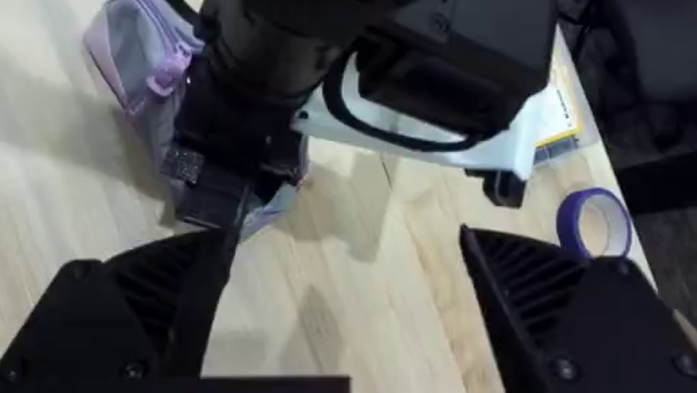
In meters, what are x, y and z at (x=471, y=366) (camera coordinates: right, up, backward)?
(0.125, -0.173, -0.504)

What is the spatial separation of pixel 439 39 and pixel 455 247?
0.368m

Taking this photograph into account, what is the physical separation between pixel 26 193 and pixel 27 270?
58 mm

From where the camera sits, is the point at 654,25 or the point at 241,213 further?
the point at 654,25

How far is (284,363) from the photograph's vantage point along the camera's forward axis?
1.410ft

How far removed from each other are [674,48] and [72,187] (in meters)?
1.625

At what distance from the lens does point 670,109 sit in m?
2.052

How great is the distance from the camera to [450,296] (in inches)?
19.96

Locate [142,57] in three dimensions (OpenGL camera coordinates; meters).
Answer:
(-0.146, 0.098, -0.348)

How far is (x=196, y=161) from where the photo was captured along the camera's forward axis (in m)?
0.272

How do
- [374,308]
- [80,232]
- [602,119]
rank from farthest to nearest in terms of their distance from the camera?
1. [602,119]
2. [374,308]
3. [80,232]

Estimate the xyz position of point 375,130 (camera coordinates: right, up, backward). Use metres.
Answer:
(0.014, 0.033, -0.250)

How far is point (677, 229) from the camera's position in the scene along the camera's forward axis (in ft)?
6.642

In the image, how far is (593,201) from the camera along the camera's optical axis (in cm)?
59.4

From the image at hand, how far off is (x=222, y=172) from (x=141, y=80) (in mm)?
132

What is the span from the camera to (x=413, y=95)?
0.659 ft

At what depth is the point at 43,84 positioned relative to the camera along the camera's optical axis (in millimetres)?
388

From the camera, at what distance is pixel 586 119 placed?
0.594 meters

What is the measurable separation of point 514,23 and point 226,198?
0.572 ft

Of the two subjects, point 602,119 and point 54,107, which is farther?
point 602,119

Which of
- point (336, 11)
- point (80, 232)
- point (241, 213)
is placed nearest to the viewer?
point (336, 11)

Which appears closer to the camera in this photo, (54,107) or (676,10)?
(54,107)

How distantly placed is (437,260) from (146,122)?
0.304 meters
